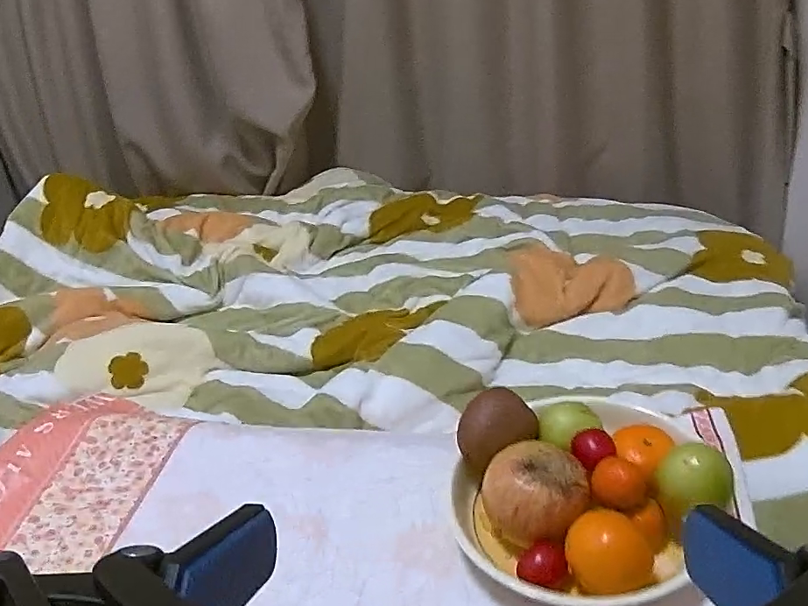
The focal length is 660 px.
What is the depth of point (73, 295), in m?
1.06
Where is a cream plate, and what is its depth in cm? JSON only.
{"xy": [477, 543], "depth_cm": 42.8}
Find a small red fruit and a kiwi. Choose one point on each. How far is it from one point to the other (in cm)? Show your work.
Small red fruit: pixel (594, 444), depth ≈ 44.0 cm
Kiwi: pixel (497, 420), depth ≈ 45.9 cm
Offset in the image plane ≈ 6.8 cm
Depth offset = 45.9 - 44.0 = 1.9 cm
Total distance = √(offset in the image plane² + depth offset²) = √(6.8² + 1.9²) = 7.1 cm
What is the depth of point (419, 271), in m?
1.16
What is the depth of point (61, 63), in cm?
136.5
